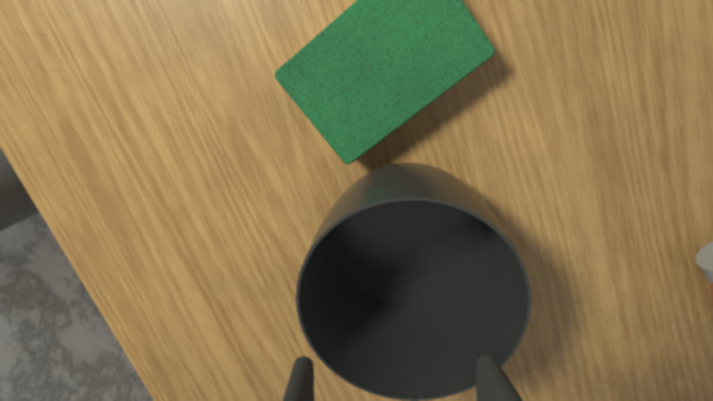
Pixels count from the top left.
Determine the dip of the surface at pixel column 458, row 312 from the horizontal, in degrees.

83°

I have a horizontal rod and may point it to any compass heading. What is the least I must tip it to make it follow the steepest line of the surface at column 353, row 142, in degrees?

0°

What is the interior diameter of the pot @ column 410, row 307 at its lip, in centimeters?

12.1 cm

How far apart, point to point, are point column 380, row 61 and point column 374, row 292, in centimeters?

16.8 cm

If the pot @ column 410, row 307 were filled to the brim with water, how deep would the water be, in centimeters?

8.9 cm

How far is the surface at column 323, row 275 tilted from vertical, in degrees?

5°

